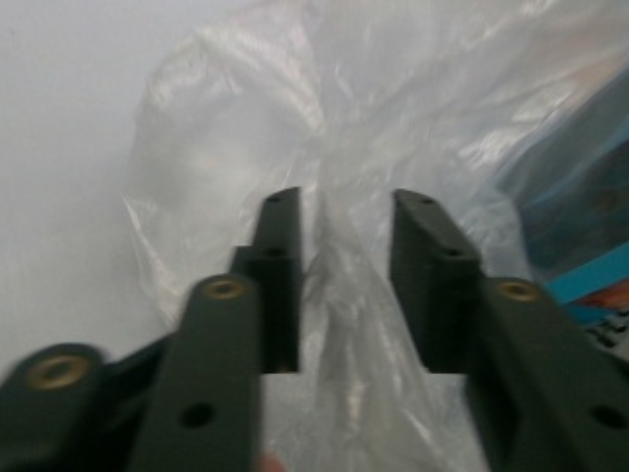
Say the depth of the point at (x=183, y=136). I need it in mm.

151mm

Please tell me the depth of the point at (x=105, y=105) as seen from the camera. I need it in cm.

16.3cm

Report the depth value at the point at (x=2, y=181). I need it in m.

0.137m

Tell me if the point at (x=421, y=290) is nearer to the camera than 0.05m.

No

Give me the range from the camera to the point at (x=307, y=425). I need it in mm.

112mm

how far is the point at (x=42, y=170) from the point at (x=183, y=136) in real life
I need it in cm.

4.8cm

